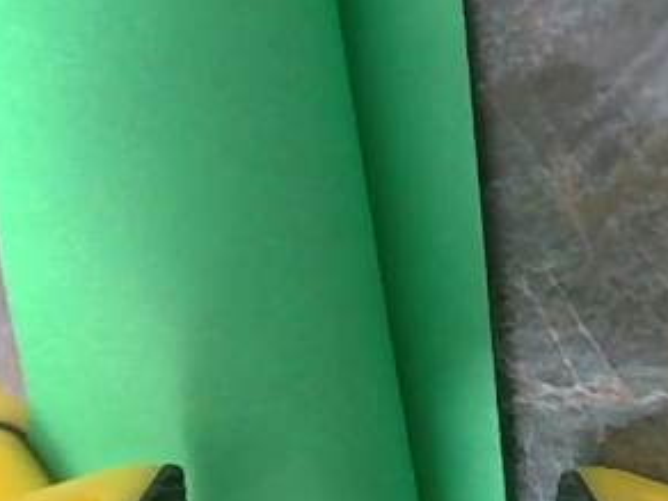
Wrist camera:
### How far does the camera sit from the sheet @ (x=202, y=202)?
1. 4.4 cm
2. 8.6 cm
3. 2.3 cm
2. 8.6 cm

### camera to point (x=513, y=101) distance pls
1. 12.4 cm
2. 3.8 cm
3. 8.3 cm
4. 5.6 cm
3. 8.3 cm

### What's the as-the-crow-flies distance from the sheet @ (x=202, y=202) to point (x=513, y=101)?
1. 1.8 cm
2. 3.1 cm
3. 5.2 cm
2. 3.1 cm

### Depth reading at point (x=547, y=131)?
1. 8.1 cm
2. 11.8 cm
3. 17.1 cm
1. 8.1 cm

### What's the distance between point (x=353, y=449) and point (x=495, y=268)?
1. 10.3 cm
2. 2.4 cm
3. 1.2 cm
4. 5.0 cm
2. 2.4 cm

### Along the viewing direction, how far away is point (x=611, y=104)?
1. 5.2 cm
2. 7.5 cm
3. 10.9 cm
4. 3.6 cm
2. 7.5 cm

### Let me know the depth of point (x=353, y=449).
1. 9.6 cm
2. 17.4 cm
1. 9.6 cm

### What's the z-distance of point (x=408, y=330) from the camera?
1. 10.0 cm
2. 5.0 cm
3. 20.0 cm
1. 10.0 cm

